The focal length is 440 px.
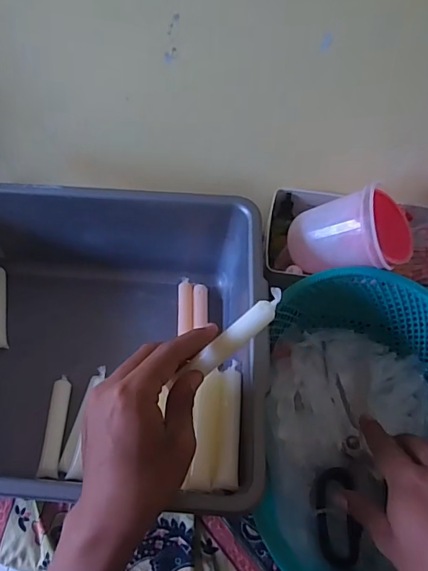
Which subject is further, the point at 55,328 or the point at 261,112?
the point at 55,328

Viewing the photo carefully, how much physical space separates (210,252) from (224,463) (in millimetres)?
257

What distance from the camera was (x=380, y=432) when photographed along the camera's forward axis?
0.38 m

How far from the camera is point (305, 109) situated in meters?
0.44

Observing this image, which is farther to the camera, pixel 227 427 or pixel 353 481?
pixel 353 481

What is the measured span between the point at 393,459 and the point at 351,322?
184 mm

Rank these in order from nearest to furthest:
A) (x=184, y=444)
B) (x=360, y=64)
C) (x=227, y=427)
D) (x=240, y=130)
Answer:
(x=184, y=444) → (x=227, y=427) → (x=360, y=64) → (x=240, y=130)

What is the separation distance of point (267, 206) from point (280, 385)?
19.9 centimetres

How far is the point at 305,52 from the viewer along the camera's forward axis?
16.28 inches

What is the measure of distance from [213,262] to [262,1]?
0.799ft

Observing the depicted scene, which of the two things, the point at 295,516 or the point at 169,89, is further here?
the point at 169,89

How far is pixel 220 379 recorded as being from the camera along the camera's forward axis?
0.38m

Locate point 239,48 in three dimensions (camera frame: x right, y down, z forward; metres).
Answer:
(0.018, -0.203, 0.424)

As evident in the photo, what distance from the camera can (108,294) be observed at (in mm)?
525

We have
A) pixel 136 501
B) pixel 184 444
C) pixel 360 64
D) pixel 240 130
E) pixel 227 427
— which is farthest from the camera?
pixel 240 130

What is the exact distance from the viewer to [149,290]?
0.53 meters

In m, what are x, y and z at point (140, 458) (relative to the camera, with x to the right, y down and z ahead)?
(-0.046, 0.108, 0.256)

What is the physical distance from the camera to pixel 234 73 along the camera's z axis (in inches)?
17.16

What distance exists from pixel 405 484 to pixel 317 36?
14.00 inches

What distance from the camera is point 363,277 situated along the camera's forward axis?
460 mm

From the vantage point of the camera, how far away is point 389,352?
1.596ft

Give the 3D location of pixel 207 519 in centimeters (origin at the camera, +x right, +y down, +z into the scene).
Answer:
(-0.7, 23.3, 40.8)

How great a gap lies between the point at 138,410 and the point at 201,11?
0.34 metres
